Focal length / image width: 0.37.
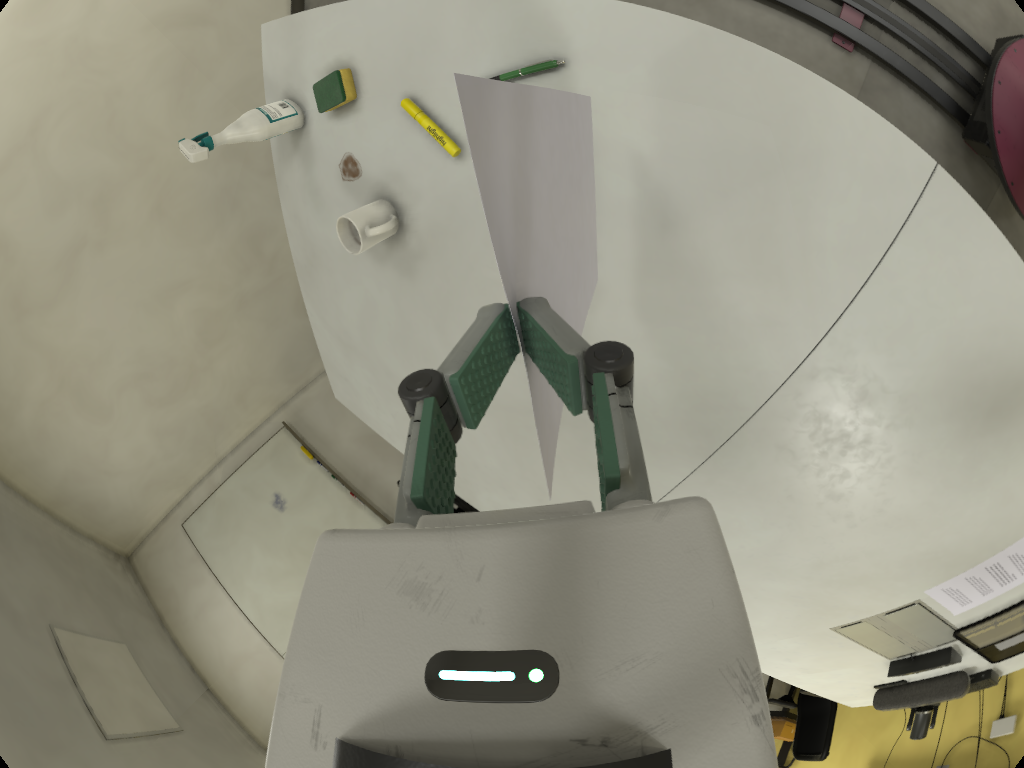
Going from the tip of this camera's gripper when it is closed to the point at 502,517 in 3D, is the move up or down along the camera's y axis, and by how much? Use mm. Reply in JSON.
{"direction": "down", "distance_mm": 45}

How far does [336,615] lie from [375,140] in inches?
28.37

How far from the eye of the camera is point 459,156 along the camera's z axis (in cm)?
49.4

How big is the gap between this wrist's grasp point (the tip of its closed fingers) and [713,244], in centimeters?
35.1

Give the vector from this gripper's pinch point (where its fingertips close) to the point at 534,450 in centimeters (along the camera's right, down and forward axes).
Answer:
(5.0, 17.6, 72.5)

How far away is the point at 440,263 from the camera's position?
0.666m

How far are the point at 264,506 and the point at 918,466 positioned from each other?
311.5 centimetres

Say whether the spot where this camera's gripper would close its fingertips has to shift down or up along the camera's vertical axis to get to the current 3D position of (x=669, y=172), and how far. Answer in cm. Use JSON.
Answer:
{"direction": "up", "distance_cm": 21.7}

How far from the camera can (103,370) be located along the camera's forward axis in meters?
1.210

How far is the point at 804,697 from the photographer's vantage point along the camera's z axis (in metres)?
1.239

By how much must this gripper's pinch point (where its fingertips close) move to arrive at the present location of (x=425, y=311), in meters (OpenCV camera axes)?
(-0.186, -0.134, 0.629)

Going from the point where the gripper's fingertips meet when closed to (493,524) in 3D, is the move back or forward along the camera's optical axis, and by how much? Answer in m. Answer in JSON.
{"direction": "back", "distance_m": 0.093}

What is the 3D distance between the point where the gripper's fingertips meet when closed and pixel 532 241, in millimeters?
54

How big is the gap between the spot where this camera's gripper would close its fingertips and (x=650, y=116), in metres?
0.352

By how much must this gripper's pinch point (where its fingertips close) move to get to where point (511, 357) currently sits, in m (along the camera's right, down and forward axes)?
(-0.002, 0.009, 0.004)

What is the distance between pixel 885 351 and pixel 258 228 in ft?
8.586

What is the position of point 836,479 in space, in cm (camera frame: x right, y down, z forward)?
(51.5, 15.1, 43.7)

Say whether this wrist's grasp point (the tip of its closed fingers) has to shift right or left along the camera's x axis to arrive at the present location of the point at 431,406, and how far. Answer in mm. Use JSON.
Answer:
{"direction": "left", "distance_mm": 26}

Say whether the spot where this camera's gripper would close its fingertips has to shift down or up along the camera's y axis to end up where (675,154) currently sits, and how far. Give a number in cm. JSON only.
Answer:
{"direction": "up", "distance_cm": 23.1}

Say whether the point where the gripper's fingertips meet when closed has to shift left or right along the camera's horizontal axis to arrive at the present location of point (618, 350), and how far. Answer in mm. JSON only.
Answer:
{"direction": "right", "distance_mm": 30}
